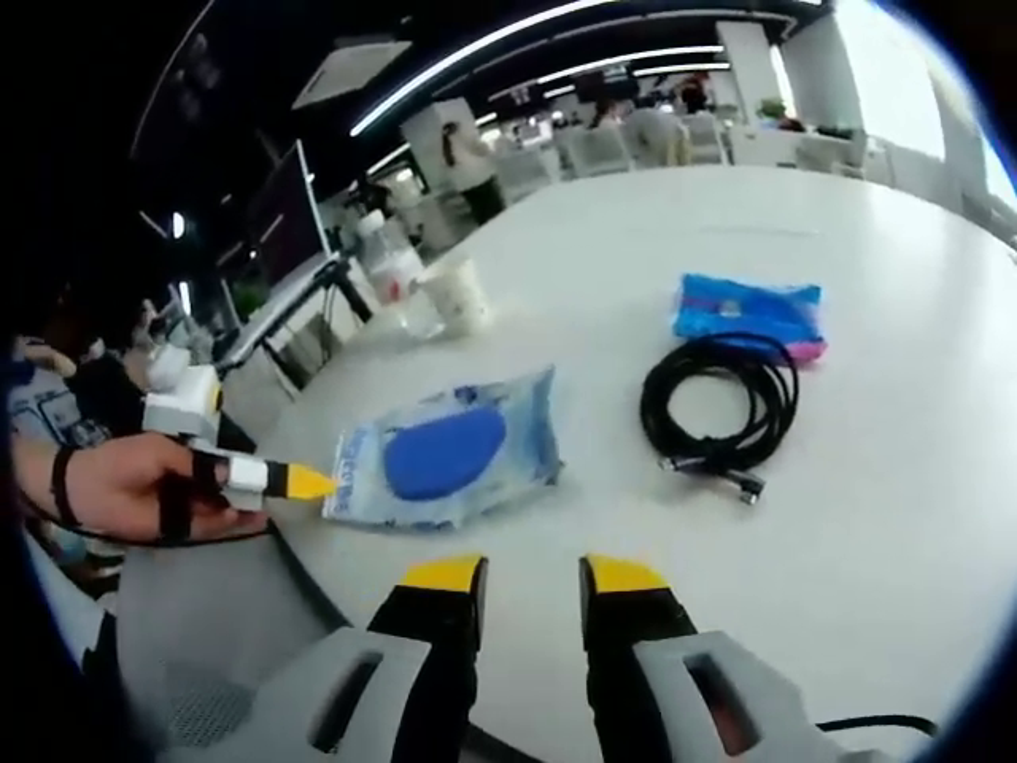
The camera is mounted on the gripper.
**Question:** will need to grip the paper cup at x=450, y=282, how wide is it
Use millimeters.
**Answer:** 54mm

**Question:** camera to the paper cup at x=450, y=282 distance pls
Use millimeters.
**Answer:** 332mm

